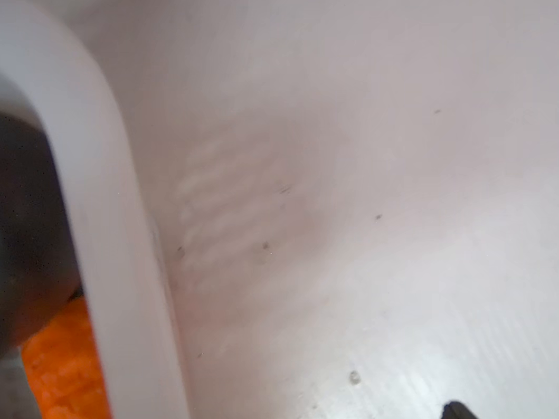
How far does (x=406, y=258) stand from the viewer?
0.162m

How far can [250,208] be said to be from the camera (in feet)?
0.546

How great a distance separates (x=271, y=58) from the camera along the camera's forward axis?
0.167 metres

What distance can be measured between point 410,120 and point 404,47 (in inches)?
1.24

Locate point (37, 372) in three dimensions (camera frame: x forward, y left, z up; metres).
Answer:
(0.128, 0.084, -0.054)

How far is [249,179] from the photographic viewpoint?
16.7 cm

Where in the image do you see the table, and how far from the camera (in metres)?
[471,180], 0.160 metres

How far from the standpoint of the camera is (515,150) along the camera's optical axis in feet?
0.522

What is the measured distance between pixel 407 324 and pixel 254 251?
79 millimetres

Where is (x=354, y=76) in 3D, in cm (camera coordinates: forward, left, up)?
(16.5, -3.5, 5.8)

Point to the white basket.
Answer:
(120, 289)

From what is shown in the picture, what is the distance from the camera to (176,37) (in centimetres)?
17.0

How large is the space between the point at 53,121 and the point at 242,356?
0.131 metres

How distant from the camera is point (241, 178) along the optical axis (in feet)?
0.549

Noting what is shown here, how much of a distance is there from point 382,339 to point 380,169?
0.245ft

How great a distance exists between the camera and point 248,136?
0.548 ft
